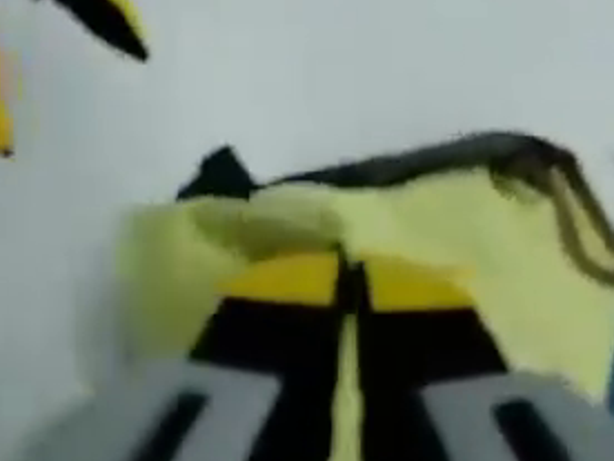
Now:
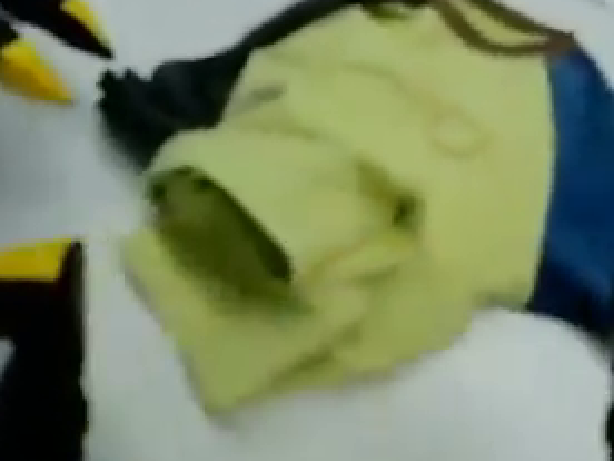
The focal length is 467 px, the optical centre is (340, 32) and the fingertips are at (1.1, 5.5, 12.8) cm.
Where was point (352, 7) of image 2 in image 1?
[481, 169]
